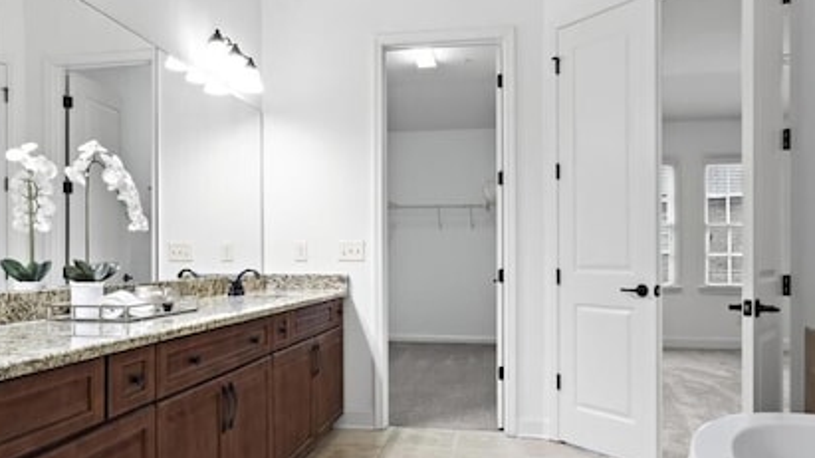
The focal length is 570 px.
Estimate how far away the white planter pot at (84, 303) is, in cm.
188.7
